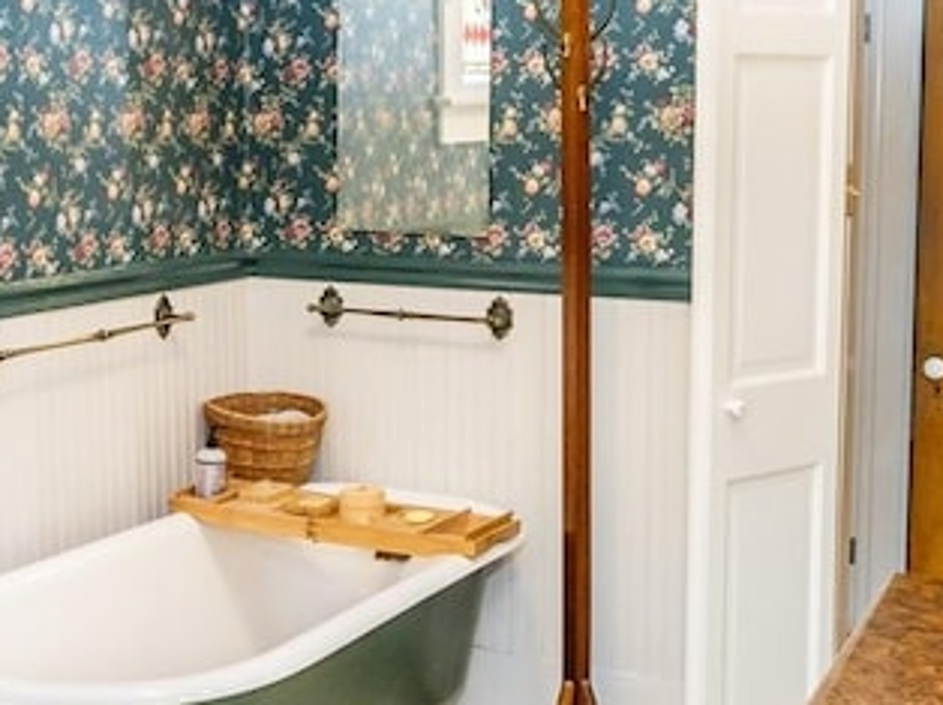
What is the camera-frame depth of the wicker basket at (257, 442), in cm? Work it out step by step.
Opposite edges: (201, 418), (327, 418)
Physical size across the view ≈ 32.1 cm
Size in the image = 327 - 201 = 126 px
Focal length ≈ 1510 px
Distance from the camera = focal length × physical size / size in the image = 1510 × 32.1 / 126 = 384.7 cm
